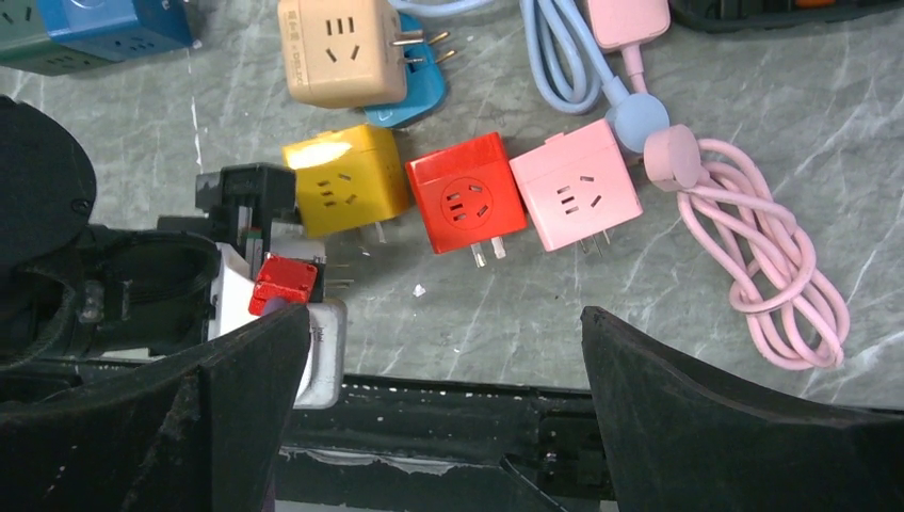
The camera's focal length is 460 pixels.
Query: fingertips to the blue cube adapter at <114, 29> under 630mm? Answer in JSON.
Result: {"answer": true}
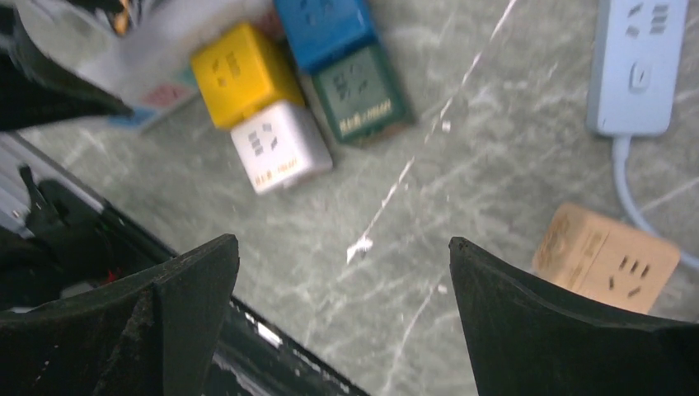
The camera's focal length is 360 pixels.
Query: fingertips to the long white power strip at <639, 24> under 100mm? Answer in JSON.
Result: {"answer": false}
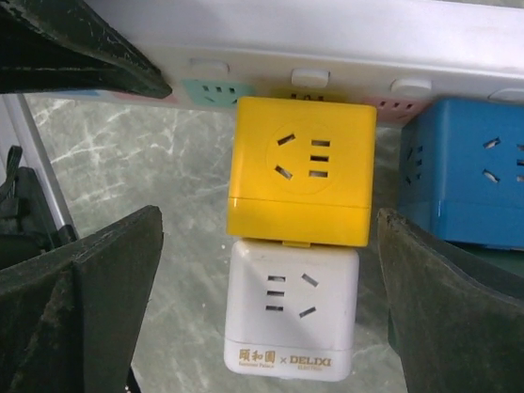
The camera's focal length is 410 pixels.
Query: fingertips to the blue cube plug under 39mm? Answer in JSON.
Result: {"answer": false}
